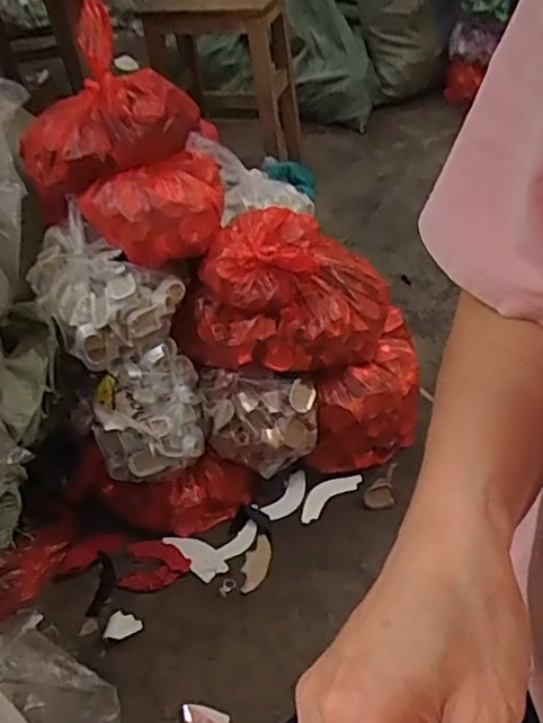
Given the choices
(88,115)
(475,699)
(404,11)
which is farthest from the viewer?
(404,11)

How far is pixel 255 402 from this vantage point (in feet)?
3.488

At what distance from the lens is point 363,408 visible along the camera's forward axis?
113.8 cm

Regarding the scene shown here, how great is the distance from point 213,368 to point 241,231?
22.9cm

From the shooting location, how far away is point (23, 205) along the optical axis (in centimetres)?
106.2

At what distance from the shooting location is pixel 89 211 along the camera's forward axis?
1046 millimetres

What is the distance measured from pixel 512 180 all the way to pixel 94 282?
85.3 centimetres

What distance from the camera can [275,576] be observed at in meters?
1.056

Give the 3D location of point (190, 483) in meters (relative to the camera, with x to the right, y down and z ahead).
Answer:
(-0.135, 0.207, 1.102)

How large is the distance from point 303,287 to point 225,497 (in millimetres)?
379

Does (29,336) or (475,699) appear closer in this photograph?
(475,699)

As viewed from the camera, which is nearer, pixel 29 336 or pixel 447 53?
pixel 29 336

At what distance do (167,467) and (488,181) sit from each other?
0.837 metres

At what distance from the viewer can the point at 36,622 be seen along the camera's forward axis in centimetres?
101.5

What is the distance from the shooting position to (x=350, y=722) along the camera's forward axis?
0.172 metres

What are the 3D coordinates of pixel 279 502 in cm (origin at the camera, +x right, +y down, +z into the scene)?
(1.5, 25.1, 114.6)

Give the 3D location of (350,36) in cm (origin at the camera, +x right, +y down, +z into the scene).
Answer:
(31.2, -125.0, 265.7)

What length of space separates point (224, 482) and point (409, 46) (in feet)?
6.726

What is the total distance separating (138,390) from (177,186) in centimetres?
31.2

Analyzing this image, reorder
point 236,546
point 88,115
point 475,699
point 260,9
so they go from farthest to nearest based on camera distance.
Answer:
point 260,9
point 236,546
point 88,115
point 475,699

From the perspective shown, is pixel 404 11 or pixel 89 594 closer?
pixel 89 594

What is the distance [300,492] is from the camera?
115.9cm

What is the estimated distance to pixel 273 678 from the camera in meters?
0.932
